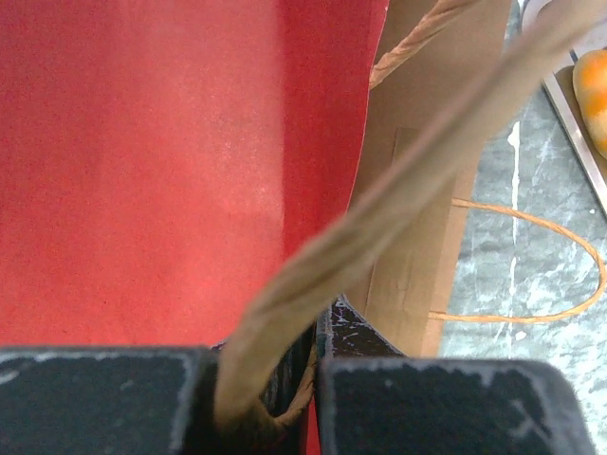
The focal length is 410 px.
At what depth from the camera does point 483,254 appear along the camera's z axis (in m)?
0.322

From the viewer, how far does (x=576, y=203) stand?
1.066 feet

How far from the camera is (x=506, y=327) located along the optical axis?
0.320 meters

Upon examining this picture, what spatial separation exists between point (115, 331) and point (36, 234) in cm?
7.2

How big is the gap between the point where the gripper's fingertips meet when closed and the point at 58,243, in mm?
179

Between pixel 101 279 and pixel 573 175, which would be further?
pixel 573 175

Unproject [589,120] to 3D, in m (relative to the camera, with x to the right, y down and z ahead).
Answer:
(0.232, -0.087, 0.313)

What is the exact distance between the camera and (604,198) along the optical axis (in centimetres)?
32.3

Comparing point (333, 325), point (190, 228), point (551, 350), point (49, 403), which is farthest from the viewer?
point (551, 350)

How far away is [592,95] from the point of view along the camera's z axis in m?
0.305

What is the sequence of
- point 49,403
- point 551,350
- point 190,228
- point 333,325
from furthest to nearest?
point 551,350
point 190,228
point 333,325
point 49,403

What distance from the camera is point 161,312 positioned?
24.6cm

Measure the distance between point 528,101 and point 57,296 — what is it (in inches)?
14.56

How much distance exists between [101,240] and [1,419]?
23.7 centimetres

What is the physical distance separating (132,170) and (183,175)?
0.031 meters

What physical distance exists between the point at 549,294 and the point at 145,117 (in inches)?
12.89

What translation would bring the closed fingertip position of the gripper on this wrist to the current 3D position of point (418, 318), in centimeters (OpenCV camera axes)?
(6.5, 3.8, 9.7)

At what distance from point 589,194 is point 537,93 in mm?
96

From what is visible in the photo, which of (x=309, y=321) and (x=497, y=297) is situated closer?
(x=309, y=321)

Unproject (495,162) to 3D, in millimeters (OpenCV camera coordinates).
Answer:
(158, -53, 325)

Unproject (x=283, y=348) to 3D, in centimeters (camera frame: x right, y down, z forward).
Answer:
(-0.4, 2.4, 8.1)

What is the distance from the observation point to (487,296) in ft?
1.051

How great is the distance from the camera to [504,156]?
32.5 centimetres

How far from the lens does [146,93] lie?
0.804 feet

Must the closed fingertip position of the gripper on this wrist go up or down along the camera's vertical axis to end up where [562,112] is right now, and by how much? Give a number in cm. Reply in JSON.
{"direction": "up", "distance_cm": 11.3}

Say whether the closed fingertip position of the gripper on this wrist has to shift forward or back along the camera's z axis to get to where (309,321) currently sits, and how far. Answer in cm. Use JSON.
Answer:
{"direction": "back", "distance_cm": 4.9}

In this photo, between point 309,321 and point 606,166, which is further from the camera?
point 606,166
